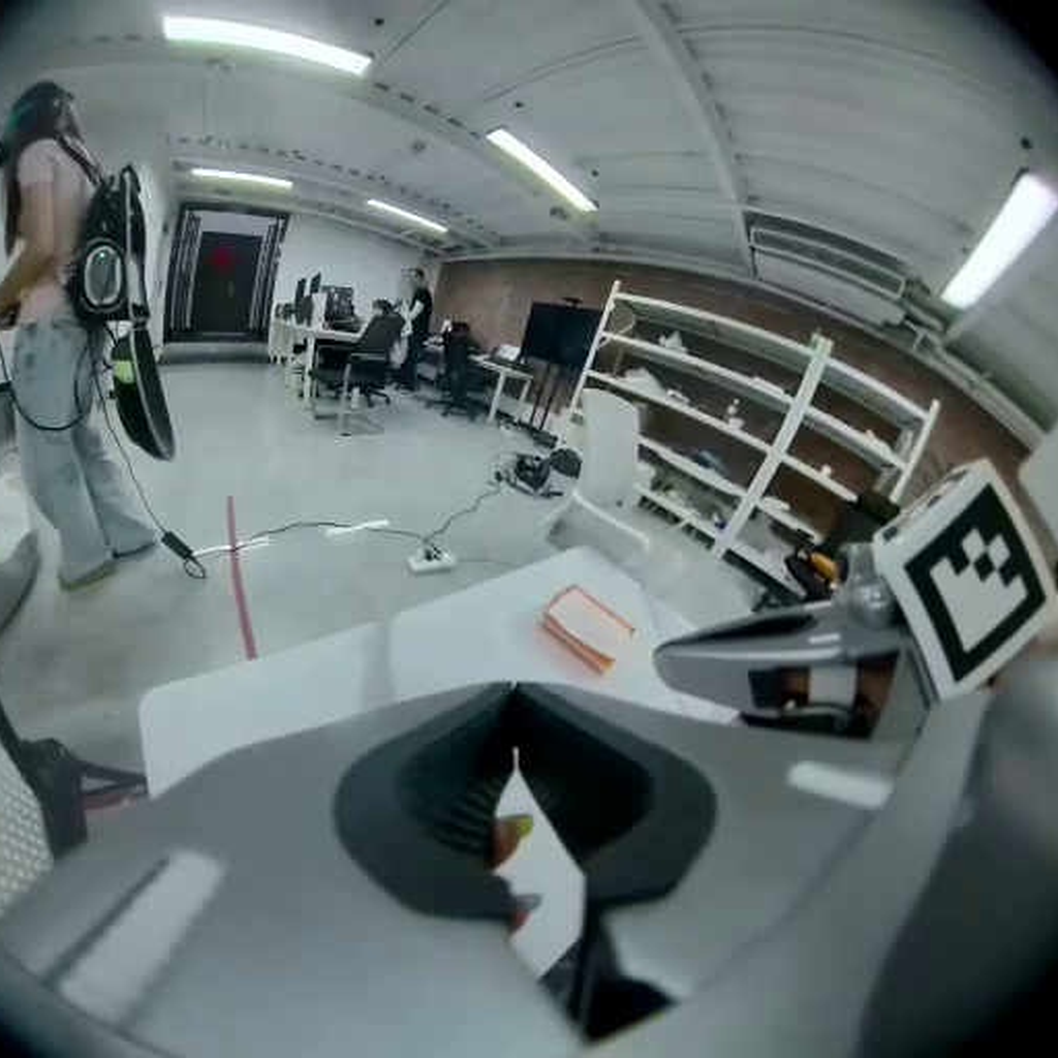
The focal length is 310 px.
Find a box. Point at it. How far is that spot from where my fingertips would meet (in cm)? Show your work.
Where the fingertips would meet: at (531, 673), depth ≈ 11.0 cm
Box: at (585, 623), depth ≈ 51.5 cm
Forward = object depth − fingertip depth = 51.5 − 11.0 = 40.5 cm
Right of the fingertips ≈ 12.1 cm
Down from the fingertips ≈ 10.6 cm
Straight-line distance = √(forward² + right² + down²) = √(40.5² + 12.1² + 10.6²) = 43.6 cm
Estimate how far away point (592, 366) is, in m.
3.18
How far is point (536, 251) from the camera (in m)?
3.67
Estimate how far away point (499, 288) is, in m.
4.26
